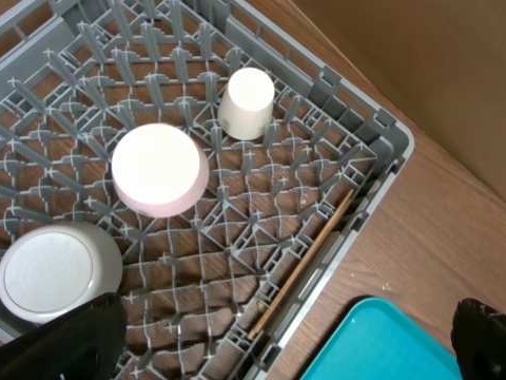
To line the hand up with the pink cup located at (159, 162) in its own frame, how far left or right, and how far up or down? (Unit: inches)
left by 6.0 in, down by 2.9 in
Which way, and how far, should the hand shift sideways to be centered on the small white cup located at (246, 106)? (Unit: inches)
left by 2.1 in
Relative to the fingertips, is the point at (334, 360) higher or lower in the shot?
lower
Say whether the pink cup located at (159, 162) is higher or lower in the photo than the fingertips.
higher
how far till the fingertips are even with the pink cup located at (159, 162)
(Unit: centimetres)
30.3 cm
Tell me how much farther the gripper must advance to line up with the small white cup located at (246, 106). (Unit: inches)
13.8 in
